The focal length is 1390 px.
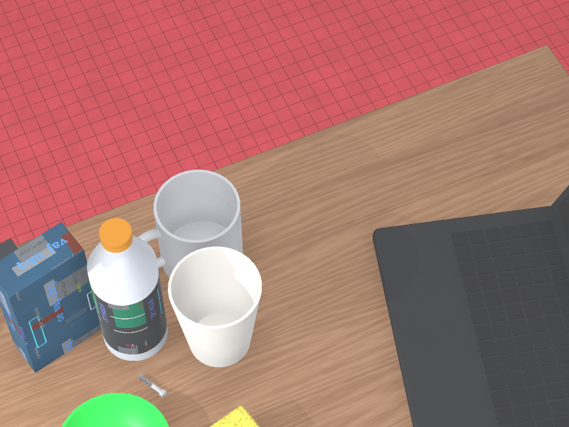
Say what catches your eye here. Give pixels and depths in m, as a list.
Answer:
- laptop [481, 316]: 1.448 m
- mug [195, 216]: 1.513 m

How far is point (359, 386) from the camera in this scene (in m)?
1.420

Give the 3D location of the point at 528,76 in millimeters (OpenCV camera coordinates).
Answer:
(286, -160, 1632)

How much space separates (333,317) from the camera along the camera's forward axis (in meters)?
1.463

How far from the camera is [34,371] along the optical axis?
1.426 meters

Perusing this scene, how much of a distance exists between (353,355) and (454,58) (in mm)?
1298

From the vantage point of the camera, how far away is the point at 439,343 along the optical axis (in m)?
1.432

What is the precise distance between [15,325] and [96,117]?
123.8cm

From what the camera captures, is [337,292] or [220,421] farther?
[337,292]

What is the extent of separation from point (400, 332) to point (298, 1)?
1.381 metres

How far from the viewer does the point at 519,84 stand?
1626 millimetres

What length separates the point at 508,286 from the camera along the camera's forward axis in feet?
4.814

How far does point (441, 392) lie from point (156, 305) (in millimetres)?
299

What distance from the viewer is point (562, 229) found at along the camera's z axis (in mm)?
1500

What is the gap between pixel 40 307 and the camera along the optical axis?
1.342 metres

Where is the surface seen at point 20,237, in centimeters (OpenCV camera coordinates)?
(-45.9, 4.2, 242.5)

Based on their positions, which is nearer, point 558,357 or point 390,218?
point 558,357

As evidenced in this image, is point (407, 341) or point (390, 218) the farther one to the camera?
point (390, 218)
